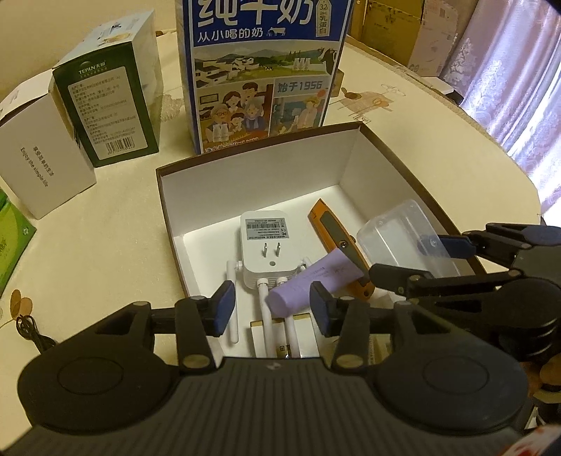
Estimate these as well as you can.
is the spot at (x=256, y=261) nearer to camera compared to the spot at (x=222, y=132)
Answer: yes
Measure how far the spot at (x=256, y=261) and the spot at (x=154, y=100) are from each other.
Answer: approx. 0.348m
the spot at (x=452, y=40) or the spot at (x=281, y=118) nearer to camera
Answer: the spot at (x=281, y=118)
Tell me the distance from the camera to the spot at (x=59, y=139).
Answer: approx. 0.258m
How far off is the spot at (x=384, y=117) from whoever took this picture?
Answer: approx. 0.529m
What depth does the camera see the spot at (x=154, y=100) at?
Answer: approx. 0.393m
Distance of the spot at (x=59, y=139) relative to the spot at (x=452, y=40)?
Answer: approx. 1.461m
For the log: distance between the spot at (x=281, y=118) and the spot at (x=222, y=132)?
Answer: approx. 0.097m
